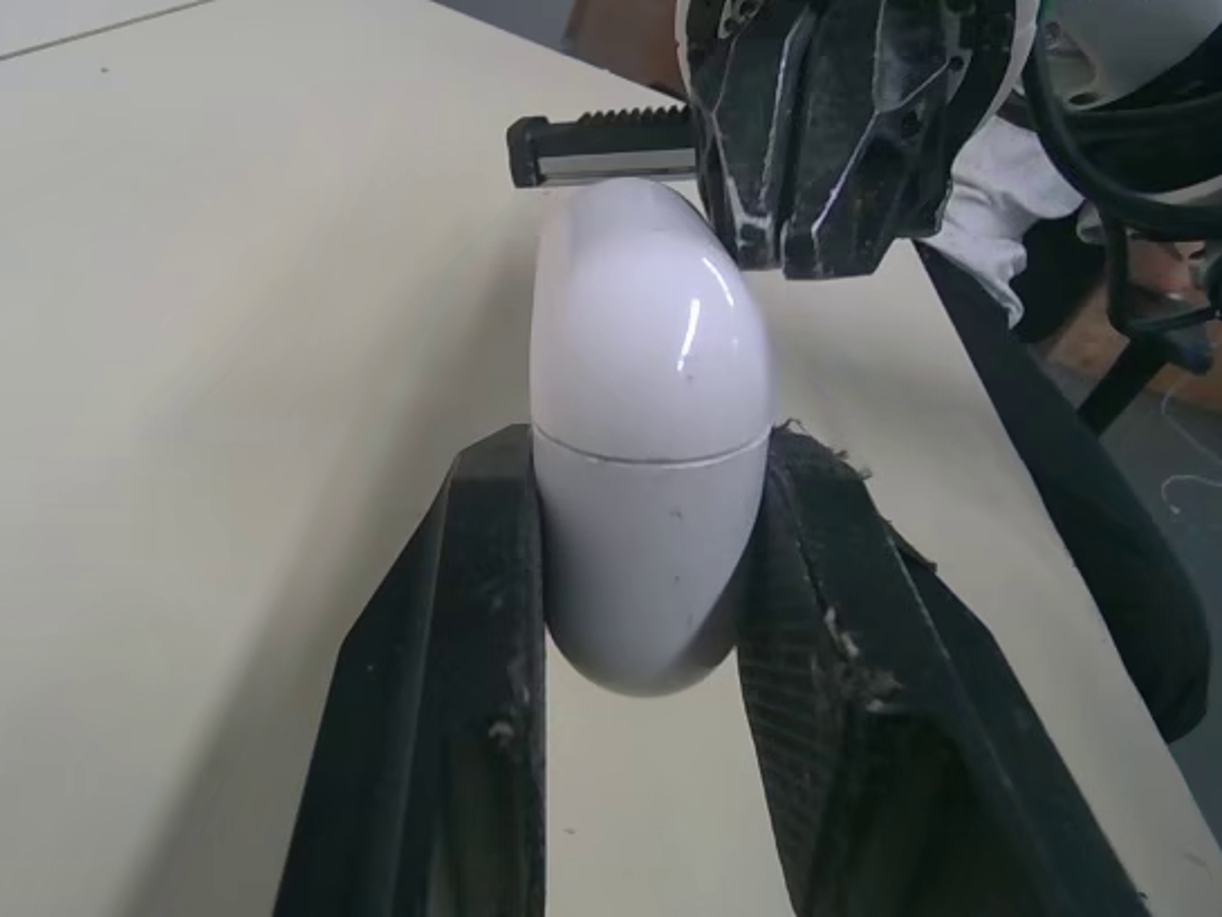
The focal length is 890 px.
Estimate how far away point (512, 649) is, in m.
0.061
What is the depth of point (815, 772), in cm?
6.4
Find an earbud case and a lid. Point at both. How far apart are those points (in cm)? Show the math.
Earbud case: at (651, 512), depth ≈ 6.9 cm
Lid: at (651, 312), depth ≈ 7.0 cm
Offset in the image plane ≈ 1.6 cm
Depth offset = 7.0 - 6.9 = 0.1 cm
Distance = √(offset in the image plane² + depth offset²) = √(1.6² + 0.1²) = 1.6 cm
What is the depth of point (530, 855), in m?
0.062
